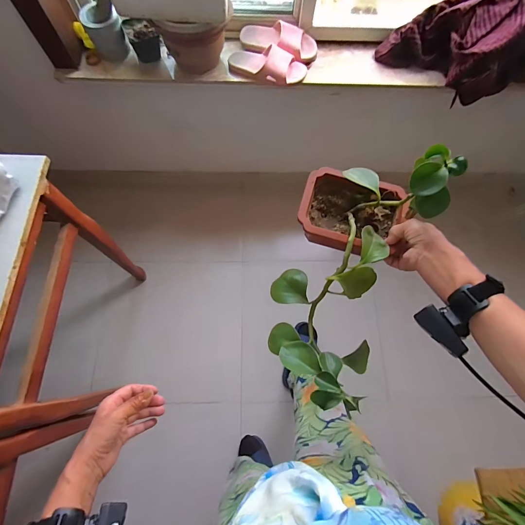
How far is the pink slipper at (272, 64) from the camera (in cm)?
91.9
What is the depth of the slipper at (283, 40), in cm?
93.9
